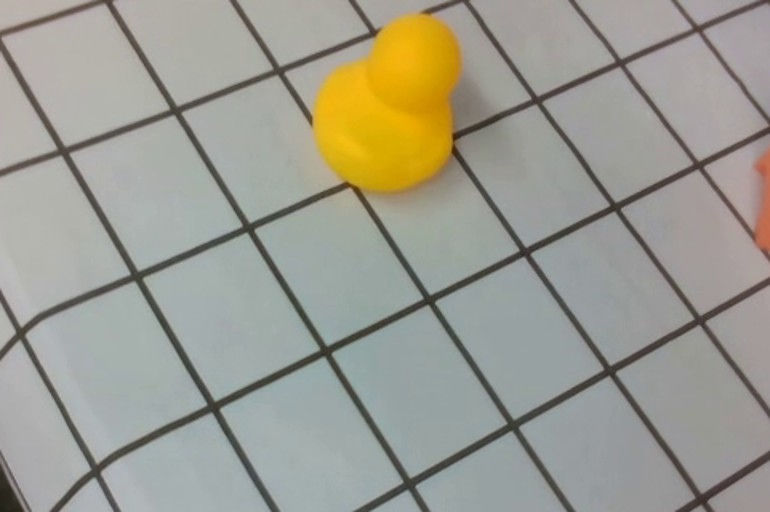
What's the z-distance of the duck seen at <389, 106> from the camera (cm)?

31 centimeters.

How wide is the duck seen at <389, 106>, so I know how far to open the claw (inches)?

2 inches.

